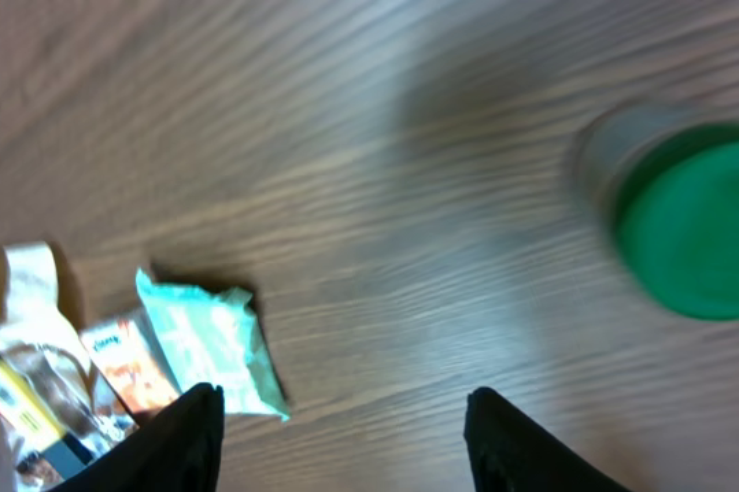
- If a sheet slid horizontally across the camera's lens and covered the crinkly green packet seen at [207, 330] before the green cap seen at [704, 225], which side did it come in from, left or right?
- Left.
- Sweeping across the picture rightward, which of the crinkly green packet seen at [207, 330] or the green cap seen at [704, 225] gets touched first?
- The crinkly green packet.
